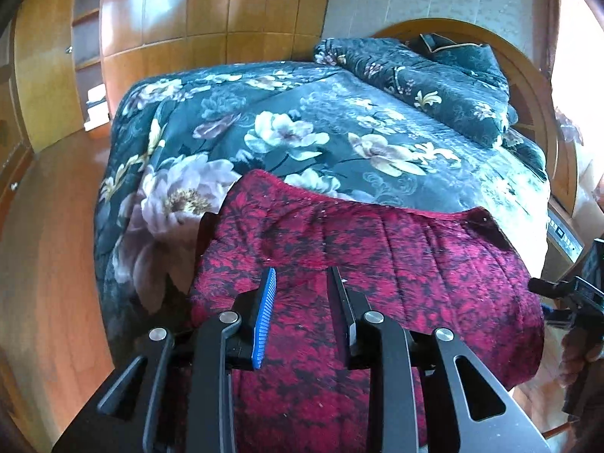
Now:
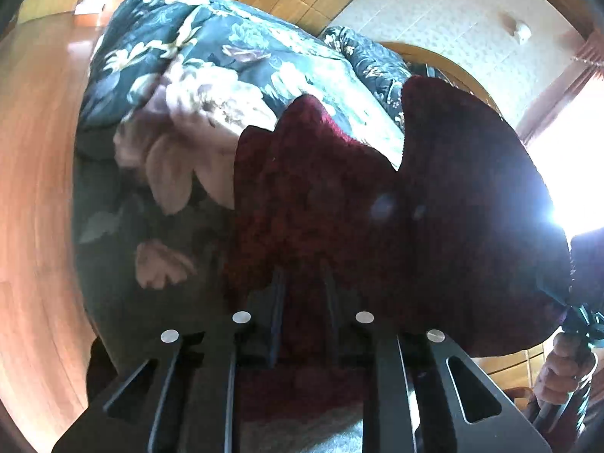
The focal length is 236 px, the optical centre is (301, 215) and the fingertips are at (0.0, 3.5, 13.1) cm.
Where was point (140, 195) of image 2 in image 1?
[132, 303]
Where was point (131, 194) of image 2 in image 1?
[127, 303]
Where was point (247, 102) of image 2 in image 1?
[216, 181]
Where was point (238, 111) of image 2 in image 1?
[207, 195]
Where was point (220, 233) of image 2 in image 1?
[189, 322]
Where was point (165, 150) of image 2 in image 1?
[146, 260]
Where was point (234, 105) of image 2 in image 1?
[204, 190]
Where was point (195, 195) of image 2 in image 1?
[168, 294]
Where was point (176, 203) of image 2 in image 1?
[156, 304]
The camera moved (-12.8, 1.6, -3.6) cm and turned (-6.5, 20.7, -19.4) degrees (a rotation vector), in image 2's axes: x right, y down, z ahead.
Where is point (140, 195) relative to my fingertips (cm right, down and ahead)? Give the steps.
Same point in image 1: (132, 303)
Lens distortion: too large to triangulate
Depth: about 15.2 cm
Right of the camera: about -12.6 cm
Down from the camera: about -1.6 cm
Offset = (right, down, depth) - fingertips = (-12.6, -1.6, 15.2) - (0.0, 3.5, 13.1) = (-12.6, -5.1, 2.1) cm
Is that point where the fingertips would close? no
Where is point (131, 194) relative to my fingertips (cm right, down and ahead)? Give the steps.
Same point in image 1: (127, 303)
Lens distortion: too large to triangulate
Depth: about 14.9 cm
Right of the camera: about -13.3 cm
Down from the camera: about -1.7 cm
Offset = (right, down, depth) - fingertips = (-13.3, -1.7, 14.9) - (0.0, 3.5, 13.1) = (-13.3, -5.2, 1.8) cm
Is that point where the fingertips would close? no
